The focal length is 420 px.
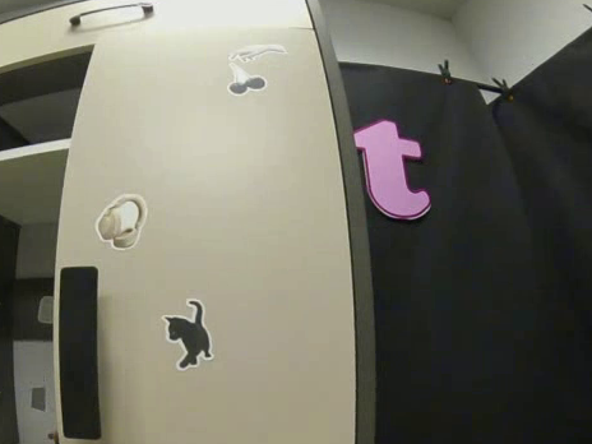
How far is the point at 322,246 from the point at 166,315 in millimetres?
144

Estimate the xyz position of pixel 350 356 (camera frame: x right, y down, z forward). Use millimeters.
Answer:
(46, 120, 310)

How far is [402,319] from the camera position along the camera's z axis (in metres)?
0.799

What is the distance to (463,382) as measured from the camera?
0.744 metres

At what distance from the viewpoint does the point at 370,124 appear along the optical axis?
0.954 meters

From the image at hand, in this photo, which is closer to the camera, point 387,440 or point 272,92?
point 272,92

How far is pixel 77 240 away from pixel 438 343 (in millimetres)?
721

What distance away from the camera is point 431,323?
795 millimetres

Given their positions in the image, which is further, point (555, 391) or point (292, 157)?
point (555, 391)

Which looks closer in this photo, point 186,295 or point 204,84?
point 186,295

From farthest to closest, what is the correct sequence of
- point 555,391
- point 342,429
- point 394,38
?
point 394,38 → point 555,391 → point 342,429

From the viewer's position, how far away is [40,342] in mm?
557

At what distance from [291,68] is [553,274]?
760 mm

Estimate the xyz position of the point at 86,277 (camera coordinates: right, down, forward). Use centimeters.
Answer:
(-15.7, 4.2, 27.4)

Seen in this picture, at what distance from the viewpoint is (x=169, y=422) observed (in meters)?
0.273

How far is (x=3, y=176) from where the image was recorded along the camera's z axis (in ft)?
1.432

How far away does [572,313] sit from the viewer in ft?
2.395

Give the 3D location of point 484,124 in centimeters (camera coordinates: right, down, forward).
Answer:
(49.8, -31.5, 97.6)

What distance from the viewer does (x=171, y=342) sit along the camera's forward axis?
29.8 centimetres

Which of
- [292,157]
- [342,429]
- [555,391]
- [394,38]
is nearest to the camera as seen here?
[342,429]

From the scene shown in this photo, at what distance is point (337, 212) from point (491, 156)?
0.767 meters

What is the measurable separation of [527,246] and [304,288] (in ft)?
2.454

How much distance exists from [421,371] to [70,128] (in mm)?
862
